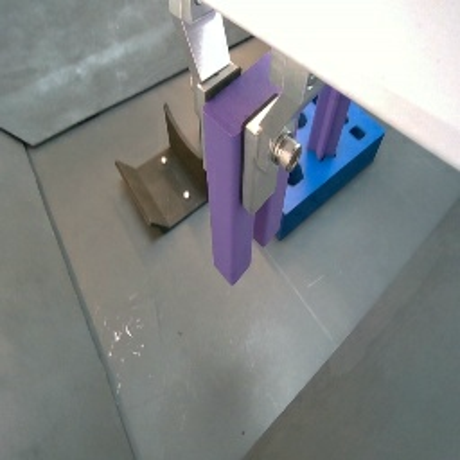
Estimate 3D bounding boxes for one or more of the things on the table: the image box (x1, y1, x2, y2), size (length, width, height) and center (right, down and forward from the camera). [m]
black curved bracket: [115, 104, 208, 230], [0.118, 0.107, 0.050], [-0.109, -0.063, 0.452] m

